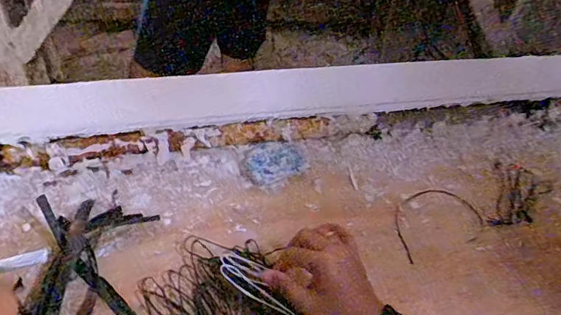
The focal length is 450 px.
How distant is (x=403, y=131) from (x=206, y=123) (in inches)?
13.20

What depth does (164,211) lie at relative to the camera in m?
0.579

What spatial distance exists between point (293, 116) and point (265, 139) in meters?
0.057

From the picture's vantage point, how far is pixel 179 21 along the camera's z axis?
1.313 meters

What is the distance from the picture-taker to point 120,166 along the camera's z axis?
2.060ft

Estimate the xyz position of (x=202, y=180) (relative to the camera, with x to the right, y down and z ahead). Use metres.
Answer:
(-0.110, 0.033, 0.632)

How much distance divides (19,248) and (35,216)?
0.047m

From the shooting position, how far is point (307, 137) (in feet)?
2.305

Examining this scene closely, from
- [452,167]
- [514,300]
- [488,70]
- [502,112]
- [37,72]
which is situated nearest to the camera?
[514,300]

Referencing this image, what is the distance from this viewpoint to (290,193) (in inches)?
24.50

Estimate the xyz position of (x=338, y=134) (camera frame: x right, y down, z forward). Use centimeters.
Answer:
(9.3, -3.7, 71.0)

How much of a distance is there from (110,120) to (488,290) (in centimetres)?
54.2

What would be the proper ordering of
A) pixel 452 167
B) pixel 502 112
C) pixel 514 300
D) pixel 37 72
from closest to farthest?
pixel 514 300
pixel 452 167
pixel 502 112
pixel 37 72

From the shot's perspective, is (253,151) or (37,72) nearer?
(253,151)

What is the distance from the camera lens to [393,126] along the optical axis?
759 mm

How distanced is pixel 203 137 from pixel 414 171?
0.326 m

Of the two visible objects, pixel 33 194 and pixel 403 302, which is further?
pixel 33 194

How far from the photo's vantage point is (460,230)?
2.009 feet

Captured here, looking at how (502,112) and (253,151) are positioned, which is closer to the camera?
(253,151)

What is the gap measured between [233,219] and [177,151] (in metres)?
0.146

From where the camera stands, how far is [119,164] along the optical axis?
62.9 centimetres

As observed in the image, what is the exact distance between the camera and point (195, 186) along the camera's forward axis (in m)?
0.621

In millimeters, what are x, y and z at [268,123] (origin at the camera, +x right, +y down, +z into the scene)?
(-18, -52, 670)
